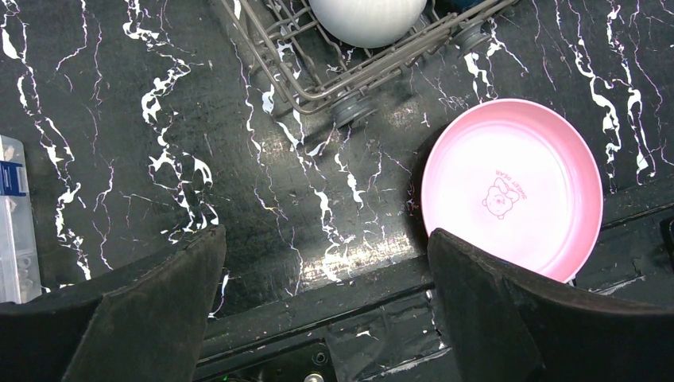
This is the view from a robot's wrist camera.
Which side should I shove the pink plate at [511, 185] from, right or left, so it slides out of the frame across the closer side edge? -> left
Suppose the image is cut in two down the middle and only the left piece is saved. Is the part of the pink plate at [511, 185] in the saved piece? -> no
